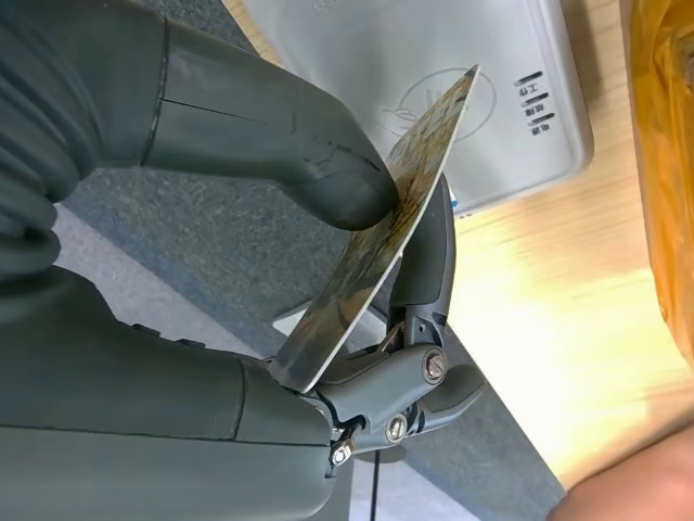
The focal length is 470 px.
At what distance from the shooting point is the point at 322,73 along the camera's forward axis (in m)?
0.16

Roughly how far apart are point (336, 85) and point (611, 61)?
0.10m

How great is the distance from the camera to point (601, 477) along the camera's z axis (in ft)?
1.42

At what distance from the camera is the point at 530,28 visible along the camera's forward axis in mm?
138

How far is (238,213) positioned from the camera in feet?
4.26

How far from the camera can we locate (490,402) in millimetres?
1905

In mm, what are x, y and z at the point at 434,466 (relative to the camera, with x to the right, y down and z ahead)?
(470, 1102, 2455)

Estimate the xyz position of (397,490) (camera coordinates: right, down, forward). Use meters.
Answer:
(0.305, 1.376, 2.756)

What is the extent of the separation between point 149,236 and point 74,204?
0.21 meters

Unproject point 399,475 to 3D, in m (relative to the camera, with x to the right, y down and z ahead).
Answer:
(0.300, 1.218, 2.601)

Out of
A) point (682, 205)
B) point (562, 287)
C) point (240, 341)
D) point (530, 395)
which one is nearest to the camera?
point (682, 205)

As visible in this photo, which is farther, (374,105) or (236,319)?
(236,319)

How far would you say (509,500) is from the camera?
2.73 m

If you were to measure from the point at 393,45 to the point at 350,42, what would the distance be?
0.044ft

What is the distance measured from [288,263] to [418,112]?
4.187ft

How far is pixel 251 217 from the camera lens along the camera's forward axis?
1.31 metres

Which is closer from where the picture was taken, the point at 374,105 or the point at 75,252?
the point at 374,105

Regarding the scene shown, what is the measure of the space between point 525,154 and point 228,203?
1.18 m

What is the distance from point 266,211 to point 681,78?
1.21m

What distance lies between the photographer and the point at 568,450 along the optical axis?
408 mm

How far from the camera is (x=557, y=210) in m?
0.22

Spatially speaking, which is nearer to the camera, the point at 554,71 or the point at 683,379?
the point at 554,71

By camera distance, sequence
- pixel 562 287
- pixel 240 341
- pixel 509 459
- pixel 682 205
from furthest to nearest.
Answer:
pixel 509 459 → pixel 240 341 → pixel 562 287 → pixel 682 205
